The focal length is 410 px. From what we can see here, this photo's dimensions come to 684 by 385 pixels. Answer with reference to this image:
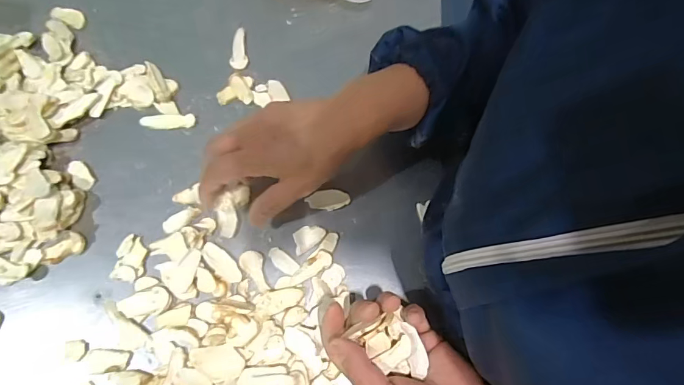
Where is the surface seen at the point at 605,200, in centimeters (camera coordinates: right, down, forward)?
(11.9, 0.3, 18.5)

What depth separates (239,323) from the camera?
0.37m

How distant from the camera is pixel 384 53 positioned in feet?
1.25

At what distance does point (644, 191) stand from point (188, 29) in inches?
19.18

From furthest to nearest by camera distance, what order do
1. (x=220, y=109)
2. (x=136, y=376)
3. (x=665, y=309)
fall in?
(x=220, y=109)
(x=136, y=376)
(x=665, y=309)

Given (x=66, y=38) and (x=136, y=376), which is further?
(x=66, y=38)

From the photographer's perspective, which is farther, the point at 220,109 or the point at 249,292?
the point at 220,109

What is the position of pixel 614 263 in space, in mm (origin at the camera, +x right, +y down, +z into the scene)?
(121, 32, 183)

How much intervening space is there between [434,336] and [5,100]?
1.596 ft

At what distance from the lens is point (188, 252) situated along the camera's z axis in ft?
1.29

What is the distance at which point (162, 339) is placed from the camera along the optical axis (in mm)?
371

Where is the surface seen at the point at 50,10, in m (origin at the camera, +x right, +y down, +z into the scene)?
(-0.347, -0.217, 0.490)

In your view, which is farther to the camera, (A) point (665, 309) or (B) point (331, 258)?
(B) point (331, 258)

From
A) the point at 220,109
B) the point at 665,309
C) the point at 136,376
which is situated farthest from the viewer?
the point at 220,109

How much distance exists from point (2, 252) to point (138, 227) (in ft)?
0.40

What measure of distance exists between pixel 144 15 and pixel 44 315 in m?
0.35

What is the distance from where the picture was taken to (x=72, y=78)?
45.2cm

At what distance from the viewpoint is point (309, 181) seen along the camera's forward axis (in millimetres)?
357

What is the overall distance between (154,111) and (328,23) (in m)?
0.23

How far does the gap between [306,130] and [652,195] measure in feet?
0.78

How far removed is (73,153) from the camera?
0.43 m

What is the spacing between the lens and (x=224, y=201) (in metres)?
0.41

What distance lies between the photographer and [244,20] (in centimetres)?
49.1
